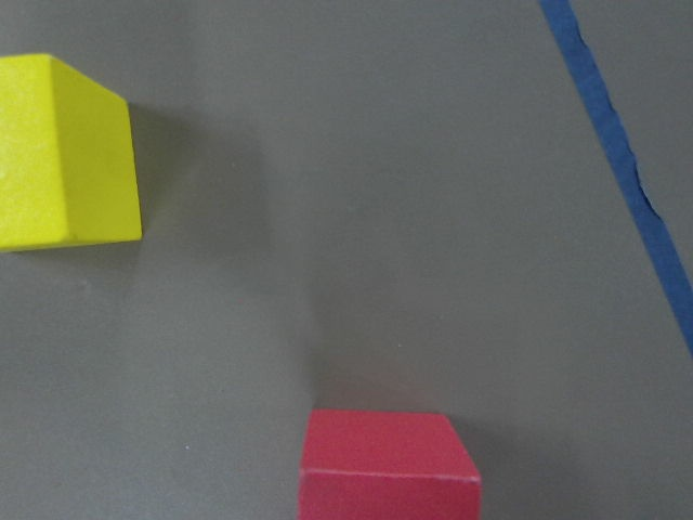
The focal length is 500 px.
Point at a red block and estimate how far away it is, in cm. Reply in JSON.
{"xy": [371, 465], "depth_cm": 14.3}
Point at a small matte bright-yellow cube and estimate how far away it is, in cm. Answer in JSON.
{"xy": [68, 183], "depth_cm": 13.3}
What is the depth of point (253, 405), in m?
0.186
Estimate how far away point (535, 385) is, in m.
0.188
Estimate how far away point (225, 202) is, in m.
0.181
